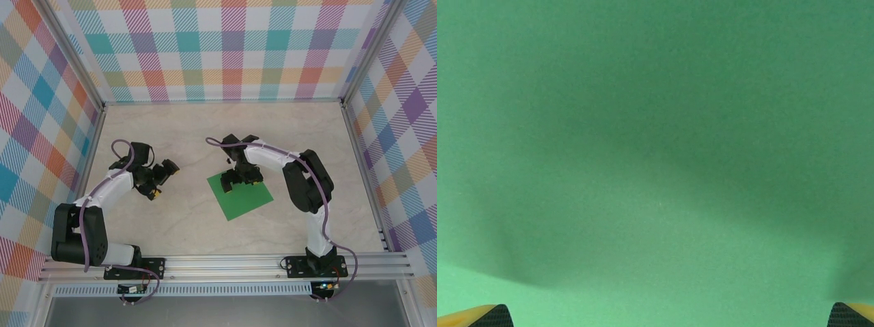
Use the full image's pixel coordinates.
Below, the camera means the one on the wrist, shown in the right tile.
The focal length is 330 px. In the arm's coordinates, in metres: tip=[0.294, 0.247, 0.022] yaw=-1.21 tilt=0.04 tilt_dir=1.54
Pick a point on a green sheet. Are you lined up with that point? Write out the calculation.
Green sheet: pixel (668, 165)
Spot straight below the gripper: (670, 292)
Gap right in the picture ≈ 0.000 m
Gap up in the picture ≈ 0.044 m
Picture right, in the arm's axes = (cos(yaw), sin(yaw)) = (cos(-1.21), sin(-1.21)) = (0.353, -0.936)
Picture up, in the arm's axes = (-sin(yaw), cos(yaw)) = (0.936, 0.353)
Move = gap right · picture right + gap up · picture up = 0.000 · (0.353, -0.936) + 0.044 · (0.936, 0.353) = (0.041, 0.016) m
New position = tip + move = (0.294, 0.247) + (0.041, 0.016) = (0.335, 0.263) m
Length of the move = √(0.041² + 0.016²) = 0.044 m
Lined up (within 0.02 m)? 0.044 ≥ 0.02, so no
